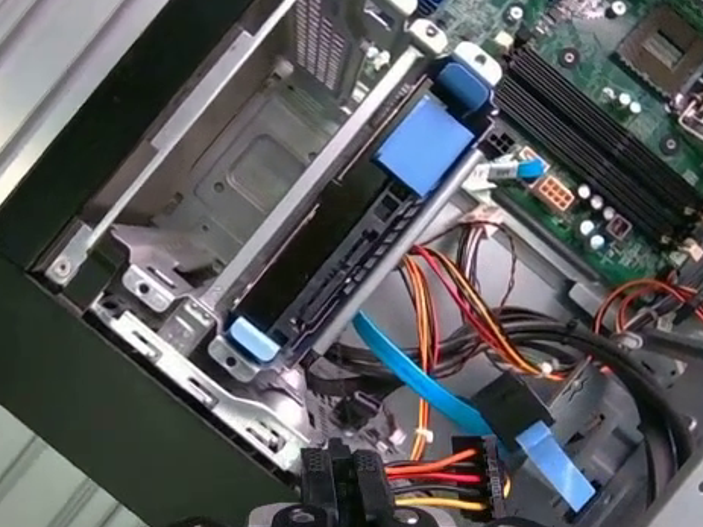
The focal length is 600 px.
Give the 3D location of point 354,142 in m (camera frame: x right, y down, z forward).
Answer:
(0.001, -0.040, 0.198)

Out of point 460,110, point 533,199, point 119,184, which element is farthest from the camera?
point 533,199

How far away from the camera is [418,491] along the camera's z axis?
0.173 m

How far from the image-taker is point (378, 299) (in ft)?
1.145

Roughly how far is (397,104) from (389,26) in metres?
0.031

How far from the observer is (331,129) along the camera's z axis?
0.343 meters

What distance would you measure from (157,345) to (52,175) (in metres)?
0.059

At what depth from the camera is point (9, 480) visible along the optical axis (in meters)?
0.342

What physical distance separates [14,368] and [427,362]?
167 mm

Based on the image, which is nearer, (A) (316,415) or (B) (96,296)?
(B) (96,296)

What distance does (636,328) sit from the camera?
0.331 m

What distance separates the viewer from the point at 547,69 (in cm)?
33.3

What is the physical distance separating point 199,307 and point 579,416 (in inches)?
8.10

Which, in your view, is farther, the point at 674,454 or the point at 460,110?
the point at 674,454

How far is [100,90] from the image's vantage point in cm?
16.9

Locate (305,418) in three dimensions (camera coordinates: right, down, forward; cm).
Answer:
(-1.7, 5.8, 22.6)

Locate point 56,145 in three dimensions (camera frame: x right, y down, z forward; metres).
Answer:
(-0.086, -0.035, 0.168)

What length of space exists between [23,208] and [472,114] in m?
0.142

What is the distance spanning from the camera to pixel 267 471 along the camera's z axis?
179 mm

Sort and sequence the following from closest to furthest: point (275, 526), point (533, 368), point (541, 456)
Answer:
1. point (275, 526)
2. point (541, 456)
3. point (533, 368)

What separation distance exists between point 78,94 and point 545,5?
10.70 inches

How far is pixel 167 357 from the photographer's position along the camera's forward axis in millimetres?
179

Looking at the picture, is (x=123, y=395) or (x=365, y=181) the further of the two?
(x=365, y=181)
